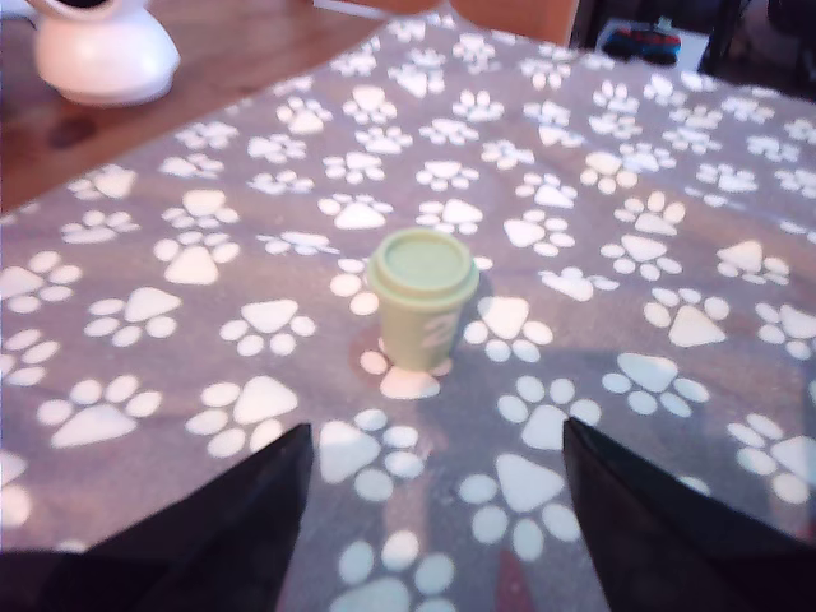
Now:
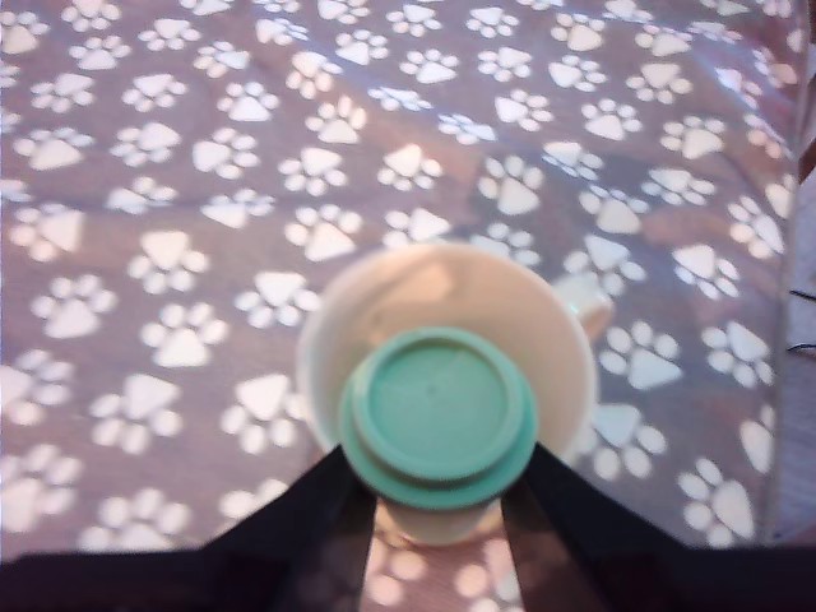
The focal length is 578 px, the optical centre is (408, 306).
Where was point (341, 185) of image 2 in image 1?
[677, 273]
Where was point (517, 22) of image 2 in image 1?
[797, 151]
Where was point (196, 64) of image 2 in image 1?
[484, 156]
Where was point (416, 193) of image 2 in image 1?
[773, 288]
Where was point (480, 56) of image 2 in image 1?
[776, 175]
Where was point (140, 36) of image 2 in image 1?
[421, 130]
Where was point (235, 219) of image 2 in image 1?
[580, 291]
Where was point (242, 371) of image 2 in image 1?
hidden
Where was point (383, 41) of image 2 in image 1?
[666, 154]
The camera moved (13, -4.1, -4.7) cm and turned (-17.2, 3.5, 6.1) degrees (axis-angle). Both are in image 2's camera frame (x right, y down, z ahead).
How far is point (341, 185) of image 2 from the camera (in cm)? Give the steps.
In image 1: (677, 273)
Lens distortion: small
With the camera's turn undone = (677, 273) rotated by (17.2, -3.5, -6.1) degrees = (638, 65)
Parallax in x = 638 - 341 = 297 px
Pixels from centre = 638 - 408 = 230 px
Depth = (focal length · move right - pixels from centre · move ahead) / parallax = (578 · 13 - 230 · (-4.7)) / 297 = (7514 - (-1081)) / 297 = 8595 / 297 = 28.9 cm
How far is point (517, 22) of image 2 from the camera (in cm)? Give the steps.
In image 1: (797, 151)
Lens distortion: small
With the camera's turn undone = (797, 151) rotated by (17.2, -3.5, -6.1) degrees = (771, -93)
Parallax in x = 771 - 517 = 254 px
Pixels from centre = 771 - 408 = 363 px
Depth = (focal length · move right - pixels from centre · move ahead) / parallax = (578 · 13 - 363 · (-4.7)) / 254 = (7514 - (-1706.1)) / 254 = 9220.1 / 254 = 36.3 cm
